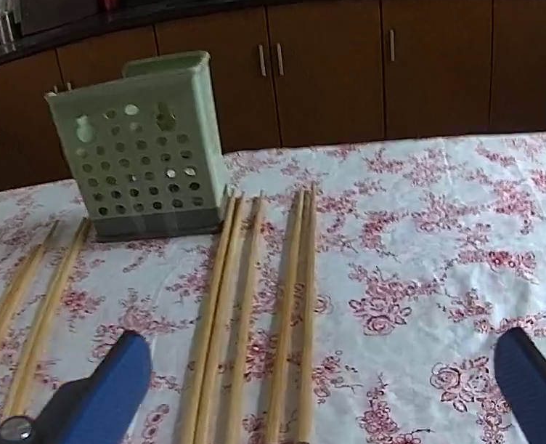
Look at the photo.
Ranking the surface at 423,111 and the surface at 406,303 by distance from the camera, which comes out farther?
the surface at 423,111
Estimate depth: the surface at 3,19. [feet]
5.6 ft
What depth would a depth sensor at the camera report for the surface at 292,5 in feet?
4.3 ft
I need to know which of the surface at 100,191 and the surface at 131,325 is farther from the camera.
the surface at 100,191
